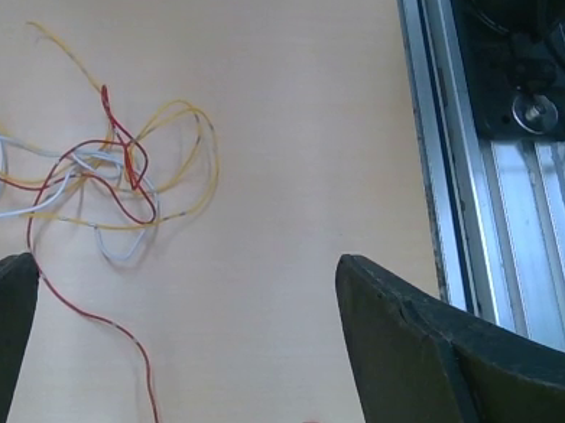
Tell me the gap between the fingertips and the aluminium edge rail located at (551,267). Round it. 28 cm
